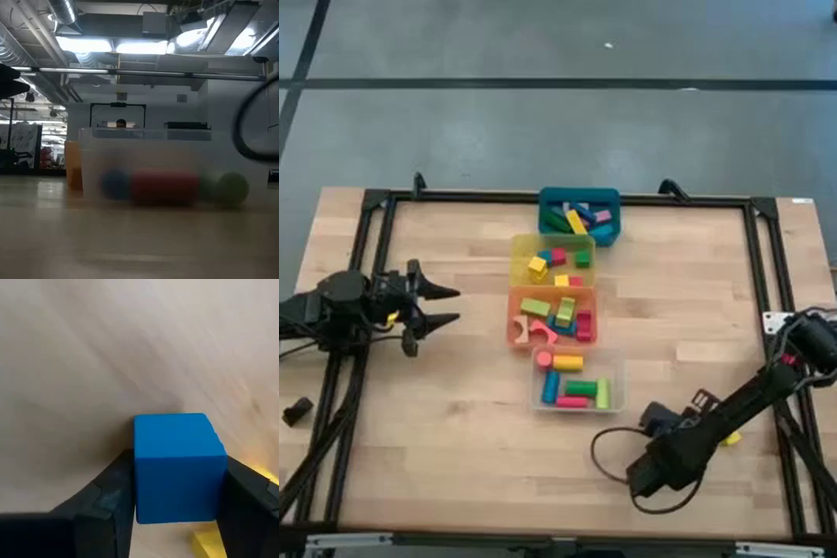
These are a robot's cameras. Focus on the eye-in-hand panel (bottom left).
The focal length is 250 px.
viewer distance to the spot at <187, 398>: 10.7 centimeters
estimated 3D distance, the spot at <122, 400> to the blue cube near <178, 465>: 3.4 centimeters
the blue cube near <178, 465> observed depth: 7.9 centimeters
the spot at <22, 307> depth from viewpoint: 7.4 centimeters
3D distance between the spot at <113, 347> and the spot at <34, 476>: 5.8 centimeters
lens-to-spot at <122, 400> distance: 9.7 centimeters
